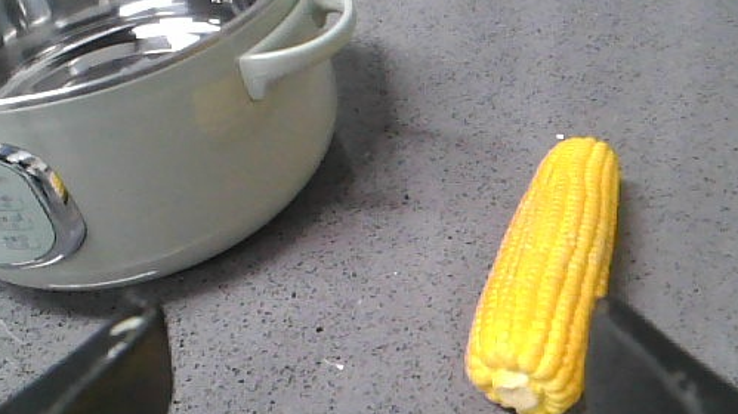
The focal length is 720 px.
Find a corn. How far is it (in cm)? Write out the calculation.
Pixel: (525, 357)
Endpoints: (494, 262), (605, 288)
Apparent size = sqrt((605 - 494)^2 + (288 - 262)^2) = 114 px
Actual size ≈ 4.9 cm
Distance from the camera = focal length * actual size / apparent size = 720 * 4.9 / 114 = 30.9 cm
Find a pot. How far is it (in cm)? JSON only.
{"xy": [117, 90], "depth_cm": 30.5}
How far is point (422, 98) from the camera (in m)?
0.496
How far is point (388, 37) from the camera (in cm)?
56.0
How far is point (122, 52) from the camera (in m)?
0.495
